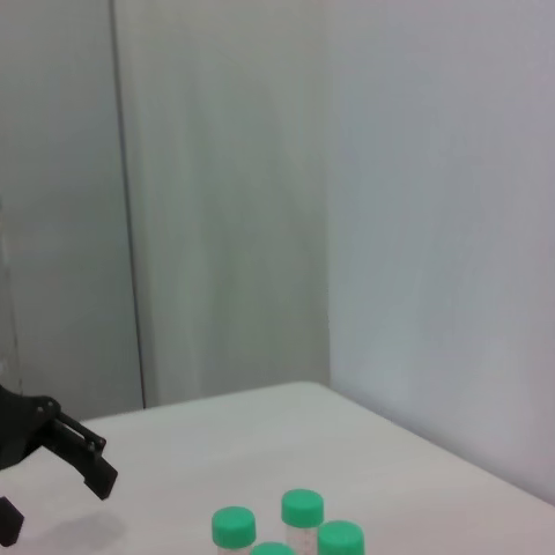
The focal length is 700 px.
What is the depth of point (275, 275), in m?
1.186
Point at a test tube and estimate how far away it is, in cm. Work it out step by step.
Position in the image: (340, 538)
Edge pixels: (318, 538), (363, 538)
Span in pixels = 363 - 318 = 45 px
Physical span ≈ 2.0 cm
Distance from the camera = focal length · physical span / span in pixels = 700 · 2.0 / 45 = 31.1 cm
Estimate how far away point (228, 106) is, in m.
1.251
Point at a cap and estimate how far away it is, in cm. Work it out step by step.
Position in the image: (302, 503)
Edge pixels: (282, 508), (323, 508)
Span in pixels = 323 - 282 = 41 px
Physical span ≈ 2.0 cm
Distance from the camera = focal length · physical span / span in pixels = 700 · 2.0 / 41 = 34.1 cm
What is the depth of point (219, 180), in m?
1.339
